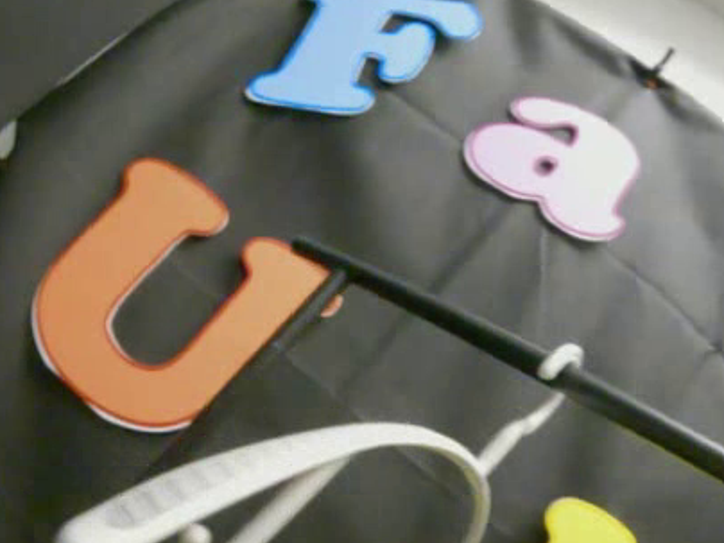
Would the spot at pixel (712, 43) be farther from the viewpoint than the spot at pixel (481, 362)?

yes

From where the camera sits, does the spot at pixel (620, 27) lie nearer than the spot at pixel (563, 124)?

no

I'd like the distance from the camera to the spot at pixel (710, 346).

609 millimeters, roughly.

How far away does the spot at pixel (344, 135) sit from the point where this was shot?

It's about 684 millimeters away.

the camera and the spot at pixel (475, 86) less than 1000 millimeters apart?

yes

